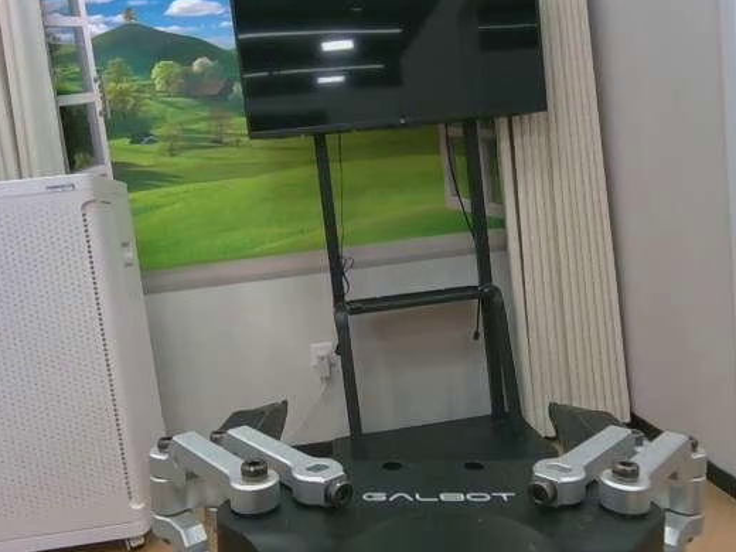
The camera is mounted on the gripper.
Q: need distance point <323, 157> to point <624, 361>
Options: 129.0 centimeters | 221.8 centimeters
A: 129.0 centimeters
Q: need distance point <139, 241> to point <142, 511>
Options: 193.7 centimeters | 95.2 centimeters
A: 95.2 centimeters
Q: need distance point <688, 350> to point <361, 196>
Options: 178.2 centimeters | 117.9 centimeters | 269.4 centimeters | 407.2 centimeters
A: 117.9 centimeters
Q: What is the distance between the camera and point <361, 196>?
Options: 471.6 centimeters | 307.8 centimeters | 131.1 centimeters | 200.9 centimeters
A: 200.9 centimeters
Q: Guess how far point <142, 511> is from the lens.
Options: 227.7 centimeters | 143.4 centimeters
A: 143.4 centimeters
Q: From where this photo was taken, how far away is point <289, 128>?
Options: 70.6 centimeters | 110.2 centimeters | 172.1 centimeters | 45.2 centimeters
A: 172.1 centimeters
